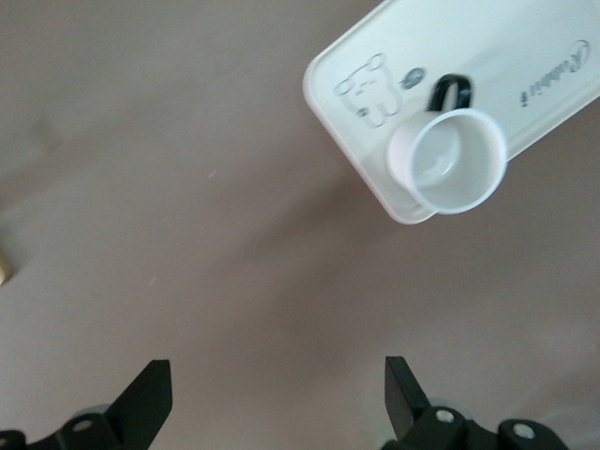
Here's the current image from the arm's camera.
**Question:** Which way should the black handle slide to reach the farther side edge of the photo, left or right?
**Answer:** left

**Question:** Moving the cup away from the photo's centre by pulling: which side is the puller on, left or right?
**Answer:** right

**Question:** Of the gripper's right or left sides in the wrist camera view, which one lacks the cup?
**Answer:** left

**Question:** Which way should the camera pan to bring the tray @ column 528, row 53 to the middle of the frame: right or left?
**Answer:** right

